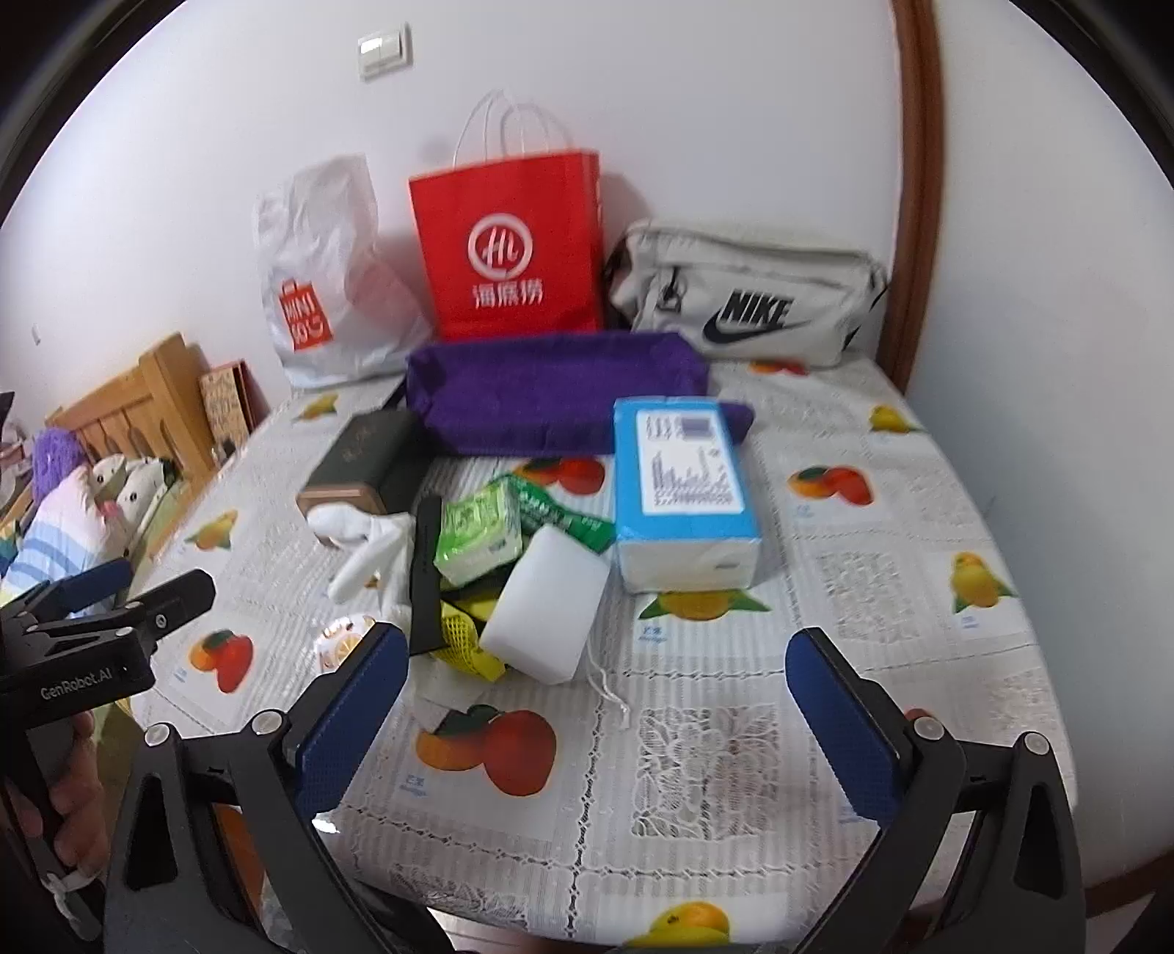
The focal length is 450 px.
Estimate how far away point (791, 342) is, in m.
0.52
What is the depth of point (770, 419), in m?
0.45
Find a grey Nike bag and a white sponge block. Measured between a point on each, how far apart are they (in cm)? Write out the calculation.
Grey Nike bag: at (743, 293), depth ≈ 49.2 cm
White sponge block: at (544, 614), depth ≈ 24.0 cm
Difference across the image ≈ 37.8 cm
Depth difference = 49.2 - 24.0 = 25.2 cm
Distance = sqrt(difference across the image^2 + depth difference^2) = sqrt(37.8^2 + 25.2^2) = 45.4 cm
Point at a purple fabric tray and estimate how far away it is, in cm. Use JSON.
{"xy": [544, 395], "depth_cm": 49.5}
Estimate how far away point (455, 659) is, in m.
0.24
